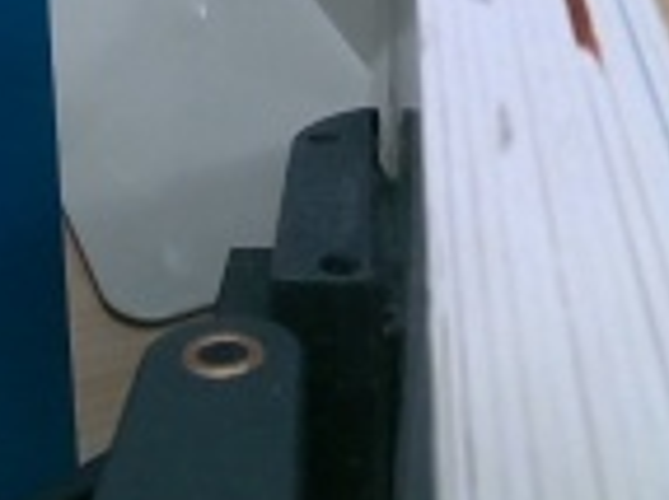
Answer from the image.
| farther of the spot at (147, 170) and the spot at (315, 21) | The spot at (315, 21). |
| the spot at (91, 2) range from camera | 10.2 inches. |
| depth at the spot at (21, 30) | 3.7 inches. |
